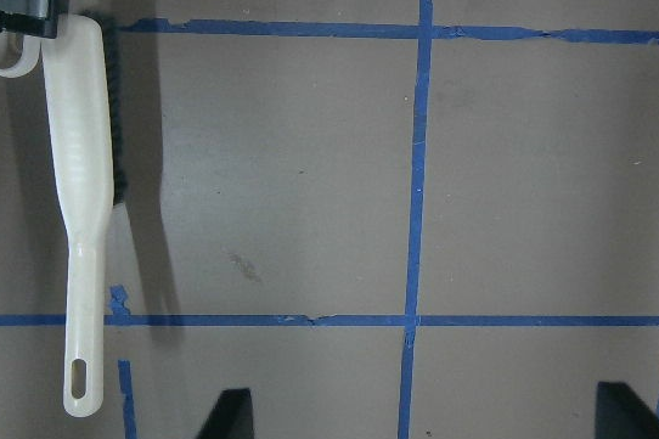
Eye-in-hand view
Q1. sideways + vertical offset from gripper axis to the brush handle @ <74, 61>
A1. Just 21.1cm left and 12.1cm up.

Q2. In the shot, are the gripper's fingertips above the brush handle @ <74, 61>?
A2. No.

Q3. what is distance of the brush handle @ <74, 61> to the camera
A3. Depth: 36.9cm.

